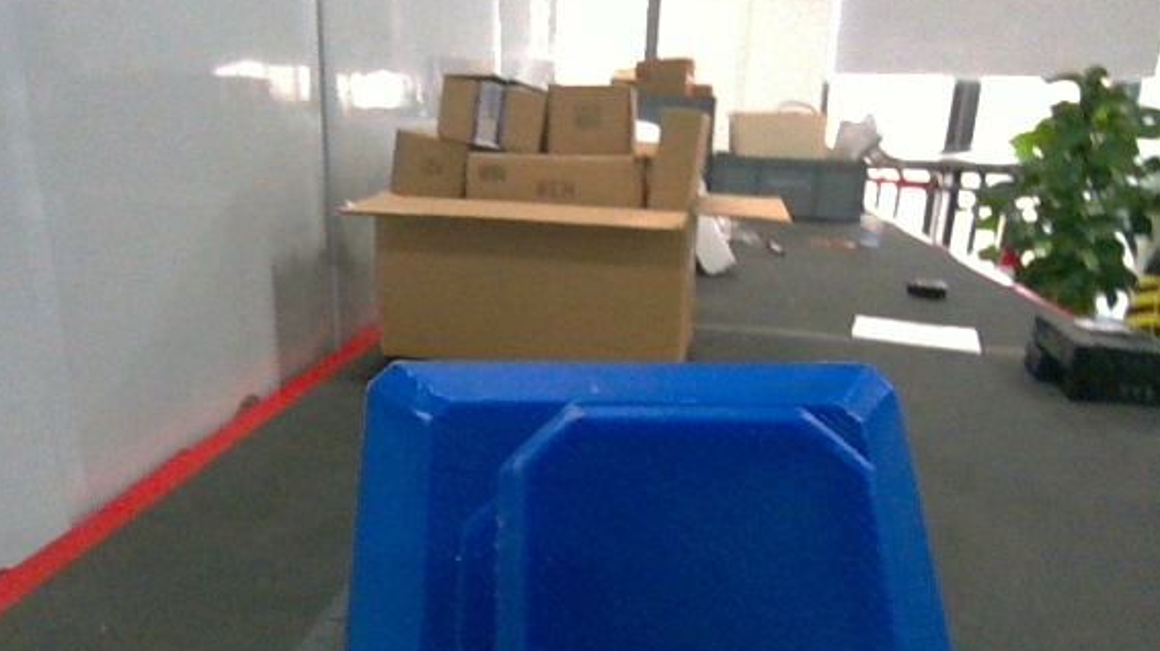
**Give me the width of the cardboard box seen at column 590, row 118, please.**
0.121 m

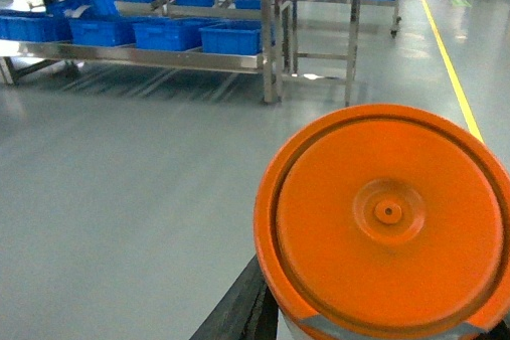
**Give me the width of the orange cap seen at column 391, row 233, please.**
0.045 m

